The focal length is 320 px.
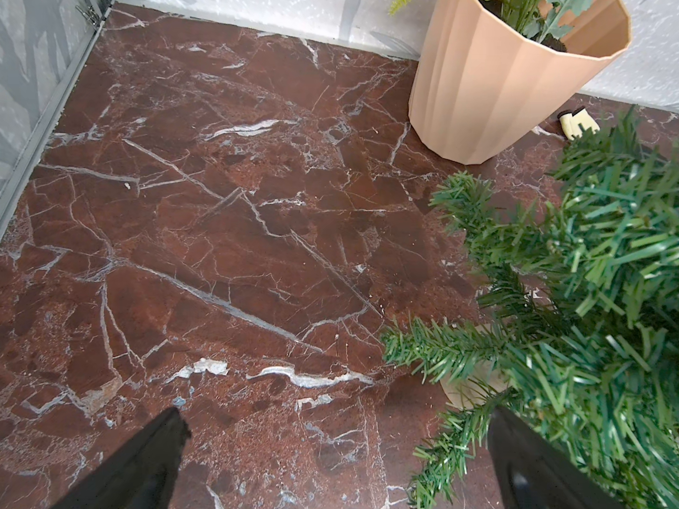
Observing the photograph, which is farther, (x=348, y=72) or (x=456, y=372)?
(x=348, y=72)

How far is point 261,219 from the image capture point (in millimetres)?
370

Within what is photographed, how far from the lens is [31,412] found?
267 mm

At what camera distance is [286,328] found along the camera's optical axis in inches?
13.07

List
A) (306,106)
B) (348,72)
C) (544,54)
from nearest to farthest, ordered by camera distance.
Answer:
1. (544,54)
2. (306,106)
3. (348,72)

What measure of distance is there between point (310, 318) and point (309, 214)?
11.9 centimetres

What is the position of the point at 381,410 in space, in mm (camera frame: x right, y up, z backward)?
(42, -146, -322)

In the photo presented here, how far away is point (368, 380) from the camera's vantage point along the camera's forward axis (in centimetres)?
32.9

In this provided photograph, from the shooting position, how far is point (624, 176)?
0.14 meters

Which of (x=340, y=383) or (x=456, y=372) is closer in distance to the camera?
(x=456, y=372)

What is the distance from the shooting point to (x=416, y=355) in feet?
0.72

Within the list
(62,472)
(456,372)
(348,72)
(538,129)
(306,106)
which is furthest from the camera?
(538,129)

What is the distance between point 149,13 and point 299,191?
35.2 centimetres

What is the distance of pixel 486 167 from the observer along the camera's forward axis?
0.47m

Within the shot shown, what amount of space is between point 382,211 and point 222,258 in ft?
0.66

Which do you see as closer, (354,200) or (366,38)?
(354,200)

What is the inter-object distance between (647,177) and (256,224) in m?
0.32

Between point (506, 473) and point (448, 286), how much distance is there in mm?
309

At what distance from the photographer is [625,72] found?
588 mm

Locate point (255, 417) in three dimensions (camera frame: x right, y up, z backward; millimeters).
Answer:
(-79, -142, -298)

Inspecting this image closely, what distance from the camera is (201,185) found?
14.58 inches

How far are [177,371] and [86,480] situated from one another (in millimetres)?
260

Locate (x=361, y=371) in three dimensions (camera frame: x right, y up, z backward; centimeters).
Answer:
(2.3, -11.2, -33.2)
